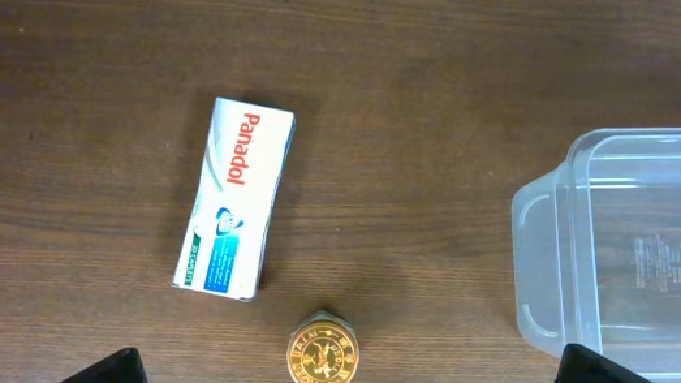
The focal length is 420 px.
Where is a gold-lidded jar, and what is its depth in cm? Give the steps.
Location: (323, 349)
Edge pixels: (296, 382), (351, 327)
Span in the image = √((351 - 296)² + (382 - 327)²) = 78 px
Actual span ≈ 4.2 cm
Depth = focal length × actual span / span in the image = 420 × 4.2 / 78 = 22.6 cm
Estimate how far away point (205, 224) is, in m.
0.26
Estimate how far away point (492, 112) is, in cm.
31.1
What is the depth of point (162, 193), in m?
0.29
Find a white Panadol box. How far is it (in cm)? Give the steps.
Location: (251, 128)
Edge pixels: (212, 292), (257, 105)
Span in the image = √((257 - 212)² + (292 - 105)²) = 192 px
Actual span ≈ 11.9 cm
Depth = focal length × actual span / span in the image = 420 × 11.9 / 192 = 26.0 cm
